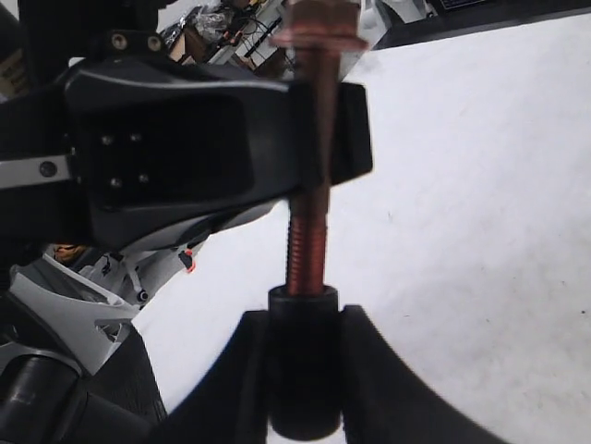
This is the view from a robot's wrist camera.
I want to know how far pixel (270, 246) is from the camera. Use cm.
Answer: 57.1 centimeters
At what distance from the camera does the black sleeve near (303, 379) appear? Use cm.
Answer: 10.3 centimeters
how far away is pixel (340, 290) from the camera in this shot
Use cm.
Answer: 43.2 centimeters
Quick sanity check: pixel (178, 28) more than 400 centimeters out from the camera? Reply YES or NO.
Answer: NO
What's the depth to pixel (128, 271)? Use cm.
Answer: 215.4 centimeters
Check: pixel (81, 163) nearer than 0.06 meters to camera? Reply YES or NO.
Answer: NO
